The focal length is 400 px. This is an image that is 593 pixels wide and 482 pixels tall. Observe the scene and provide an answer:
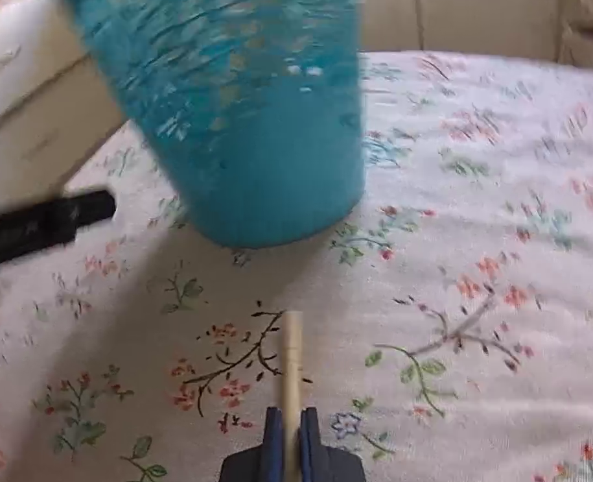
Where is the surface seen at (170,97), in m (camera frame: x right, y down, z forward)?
(-0.045, -0.054, 0.134)

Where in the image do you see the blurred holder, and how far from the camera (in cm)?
(229, 84), 13.1 cm

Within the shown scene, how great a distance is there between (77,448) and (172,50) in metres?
0.152

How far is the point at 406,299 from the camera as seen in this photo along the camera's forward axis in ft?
0.498

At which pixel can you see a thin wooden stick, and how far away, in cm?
(292,357), 13.6 cm

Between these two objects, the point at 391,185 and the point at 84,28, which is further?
the point at 391,185

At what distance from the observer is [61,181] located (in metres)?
1.224

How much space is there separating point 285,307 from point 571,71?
0.382m

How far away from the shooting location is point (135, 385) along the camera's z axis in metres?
0.145

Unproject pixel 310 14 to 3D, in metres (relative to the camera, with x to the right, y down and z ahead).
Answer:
(0.005, -0.081, 0.125)

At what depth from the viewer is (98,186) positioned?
28.0 cm

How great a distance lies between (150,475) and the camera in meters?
0.114

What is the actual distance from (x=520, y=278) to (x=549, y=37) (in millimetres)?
987

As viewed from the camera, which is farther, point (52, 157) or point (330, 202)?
point (52, 157)

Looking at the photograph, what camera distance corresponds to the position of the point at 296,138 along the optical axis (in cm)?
15.5

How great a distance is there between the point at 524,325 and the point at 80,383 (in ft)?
0.613

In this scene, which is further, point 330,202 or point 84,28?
point 330,202

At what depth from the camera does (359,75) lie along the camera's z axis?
16.6 cm

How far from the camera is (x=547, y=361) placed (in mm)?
117
